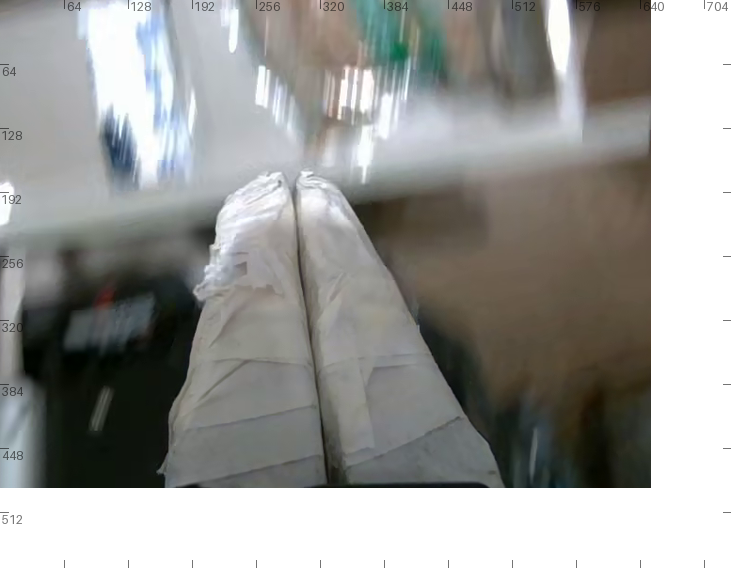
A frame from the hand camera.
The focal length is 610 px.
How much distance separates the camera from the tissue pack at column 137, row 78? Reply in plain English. Around 606 mm.
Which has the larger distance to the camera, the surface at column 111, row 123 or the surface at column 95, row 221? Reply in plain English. The surface at column 111, row 123 is further away.
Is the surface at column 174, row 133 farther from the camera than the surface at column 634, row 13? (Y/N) N
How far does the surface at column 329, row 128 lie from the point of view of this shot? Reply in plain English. Roughly 634 mm from the viewpoint.
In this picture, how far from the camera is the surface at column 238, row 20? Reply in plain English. 638 mm or so.
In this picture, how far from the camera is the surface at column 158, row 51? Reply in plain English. I'd estimate 602 mm.
